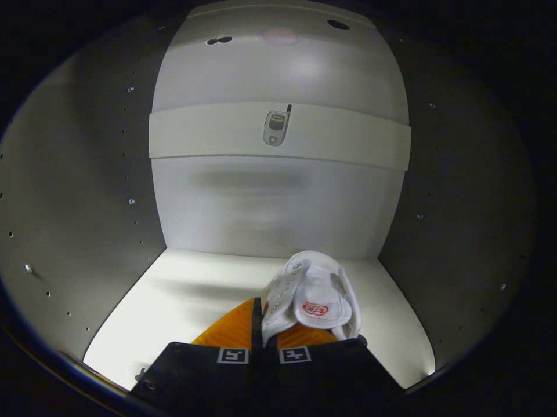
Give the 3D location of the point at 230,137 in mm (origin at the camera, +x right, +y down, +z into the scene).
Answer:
(-53, -92, 194)

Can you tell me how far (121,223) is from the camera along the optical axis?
15.6 centimetres

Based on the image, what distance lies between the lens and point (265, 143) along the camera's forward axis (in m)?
0.198

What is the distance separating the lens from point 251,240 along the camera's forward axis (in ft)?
0.812

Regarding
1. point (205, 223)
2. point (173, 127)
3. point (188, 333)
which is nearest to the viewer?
point (188, 333)

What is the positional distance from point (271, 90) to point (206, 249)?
253mm

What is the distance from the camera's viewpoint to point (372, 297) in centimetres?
18.1

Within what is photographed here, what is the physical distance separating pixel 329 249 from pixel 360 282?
7.2cm

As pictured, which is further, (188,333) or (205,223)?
(205,223)

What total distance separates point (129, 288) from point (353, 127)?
0.342 m

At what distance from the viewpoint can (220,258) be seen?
240 mm

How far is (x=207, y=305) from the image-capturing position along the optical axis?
0.156 metres

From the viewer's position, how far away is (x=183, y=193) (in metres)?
0.217

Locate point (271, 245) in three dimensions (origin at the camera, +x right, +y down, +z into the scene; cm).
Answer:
(-0.9, 5.7, 25.2)

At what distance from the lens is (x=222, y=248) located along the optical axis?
25.2cm

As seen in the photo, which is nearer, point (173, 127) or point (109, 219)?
point (109, 219)

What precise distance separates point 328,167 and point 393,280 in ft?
0.659

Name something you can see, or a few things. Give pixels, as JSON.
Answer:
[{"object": "shoe cabinet", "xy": [81, 231]}, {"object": "white sneaker", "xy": [312, 298]}]
